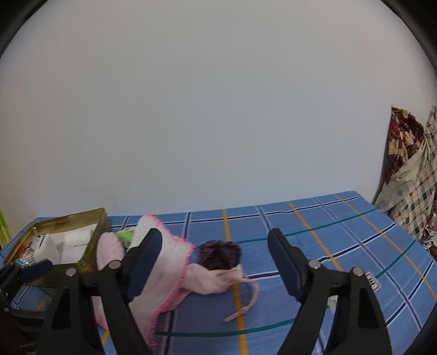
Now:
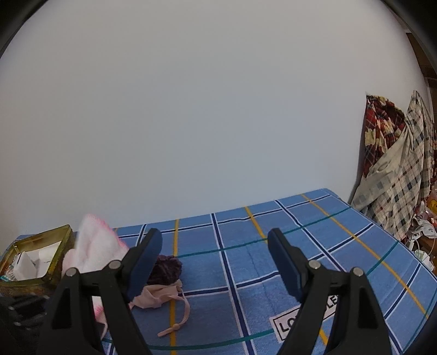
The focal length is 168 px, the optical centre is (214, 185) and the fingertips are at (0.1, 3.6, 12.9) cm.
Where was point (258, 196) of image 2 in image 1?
[298, 192]
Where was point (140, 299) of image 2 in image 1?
[203, 283]
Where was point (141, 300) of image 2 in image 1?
[204, 285]
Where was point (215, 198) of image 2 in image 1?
[253, 191]
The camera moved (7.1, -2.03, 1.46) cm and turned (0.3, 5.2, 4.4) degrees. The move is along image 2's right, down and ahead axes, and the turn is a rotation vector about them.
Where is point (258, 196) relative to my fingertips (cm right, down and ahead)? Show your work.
In image 1: (298, 192)
Lens distortion: too large to triangulate
Estimated depth ≈ 37.0 cm
Right of the camera ≈ 10.0 cm
Down from the camera ≈ 2.4 cm
Offset = (right, down, depth) − fingertips = (10.0, 2.4, 37.0) − (0.1, 3.6, 12.9) = (9.9, -1.2, 24.1) cm
Between the fingers? no
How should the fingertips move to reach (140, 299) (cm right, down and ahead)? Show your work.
In image 1: (203, 283)
Lens distortion: too large to triangulate
Estimated depth ≈ 14.5 cm
Right of the camera ≈ -8.4 cm
Down from the camera ≈ 12.9 cm
Offset = (right, down, depth) − fingertips = (-8.4, 12.9, 14.5) − (0.1, 3.6, 12.9) = (-8.5, 9.3, 1.6) cm
Between the fingers? no
